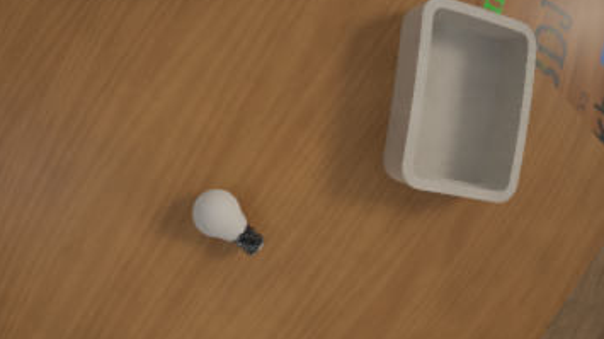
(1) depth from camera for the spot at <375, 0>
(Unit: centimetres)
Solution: 25.8 centimetres
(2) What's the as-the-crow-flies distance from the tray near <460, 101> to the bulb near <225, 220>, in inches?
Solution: 6.1 inches
